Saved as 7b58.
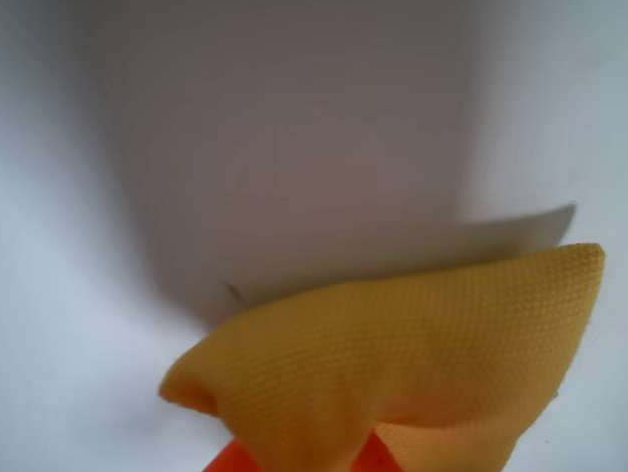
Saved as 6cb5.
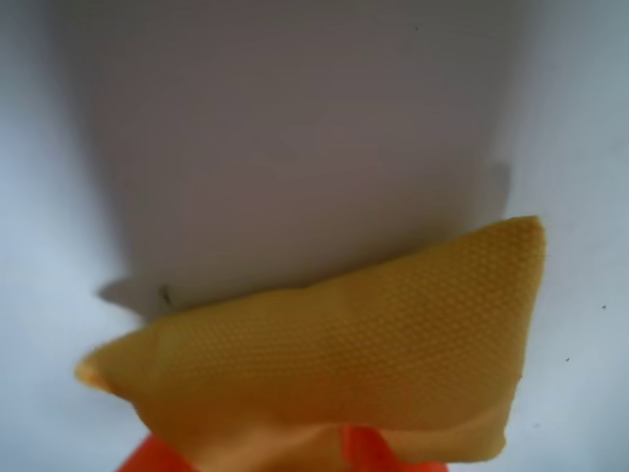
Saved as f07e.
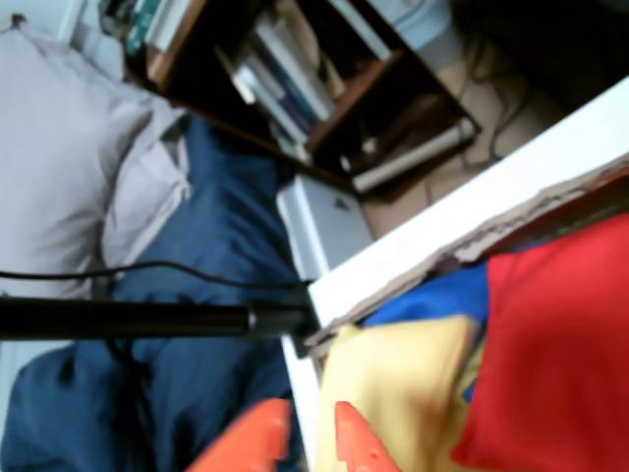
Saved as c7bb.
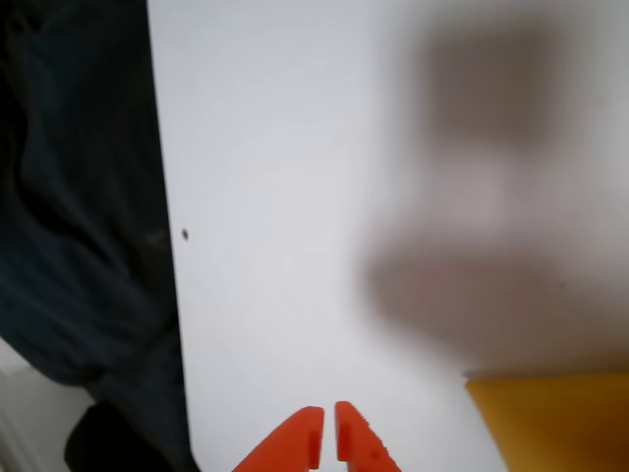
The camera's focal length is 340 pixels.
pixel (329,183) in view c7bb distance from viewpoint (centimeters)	14.7
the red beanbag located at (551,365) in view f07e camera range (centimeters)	9.8
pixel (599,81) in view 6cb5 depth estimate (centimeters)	5.1
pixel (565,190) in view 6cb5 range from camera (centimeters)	6.6
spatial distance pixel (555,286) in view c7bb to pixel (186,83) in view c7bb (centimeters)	18.8
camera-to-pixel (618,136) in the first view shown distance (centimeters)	6.6
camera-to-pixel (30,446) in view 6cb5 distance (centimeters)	9.5
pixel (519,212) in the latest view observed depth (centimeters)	10.8
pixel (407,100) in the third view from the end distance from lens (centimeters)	5.1
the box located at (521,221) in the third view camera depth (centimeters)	12.2
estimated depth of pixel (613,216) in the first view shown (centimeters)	7.7
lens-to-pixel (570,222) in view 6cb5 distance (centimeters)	7.2
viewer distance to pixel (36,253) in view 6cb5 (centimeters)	6.5
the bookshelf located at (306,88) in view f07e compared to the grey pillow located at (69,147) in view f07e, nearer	bookshelf
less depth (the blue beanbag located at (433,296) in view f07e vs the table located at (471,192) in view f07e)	blue beanbag
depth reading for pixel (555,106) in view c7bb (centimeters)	9.4
